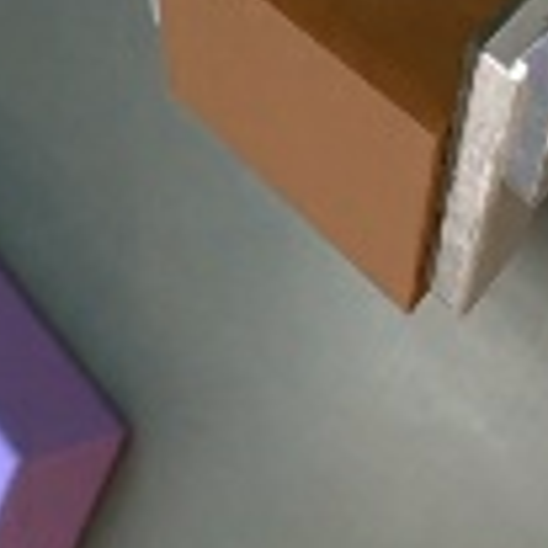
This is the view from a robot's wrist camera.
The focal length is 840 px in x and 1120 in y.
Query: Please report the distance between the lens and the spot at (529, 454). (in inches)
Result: 8.5 in.
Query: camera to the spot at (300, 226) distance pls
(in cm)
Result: Roughly 24.5 cm from the viewpoint.
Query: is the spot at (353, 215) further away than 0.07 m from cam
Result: Yes.
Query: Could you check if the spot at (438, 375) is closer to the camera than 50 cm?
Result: Yes.
